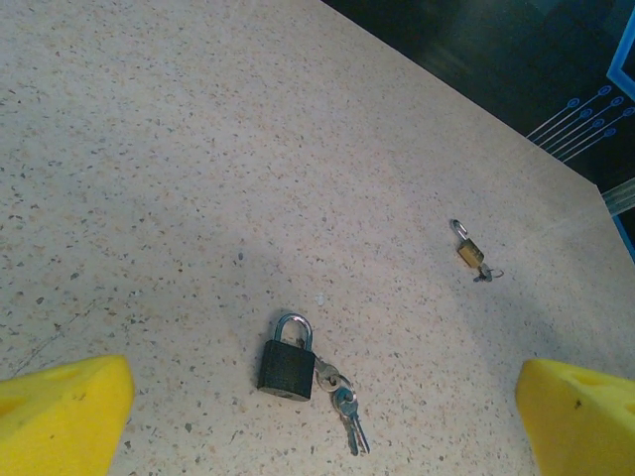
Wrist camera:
Query: Which side of the black padlock at pixel <288, 366> is the small brass padlock at pixel <468, 250> on, left or right?
Result: right
Query: If a photographer sorted just the small brass padlock at pixel <468, 250> and the black padlock at pixel <288, 366> into near and far layers, would the small brass padlock at pixel <468, 250> go in the foreground or the background?
Result: the background
Query: Suppose the small brass padlock at pixel <468, 250> is rotated so it points at the small silver key at pixel <344, 397>. Does it then point right or left in the camera's view?
Result: left
Query: Suppose the photo is turned upside down. Does the small silver key at pixel <344, 397> end up nearer the bottom than the small brass padlock at pixel <468, 250>?
Result: no
Query: If you ran a tape measure from the lens to each object, which of the small brass padlock at pixel <468, 250> or the small silver key at pixel <344, 397> would give the smaller reading?
Result: the small silver key
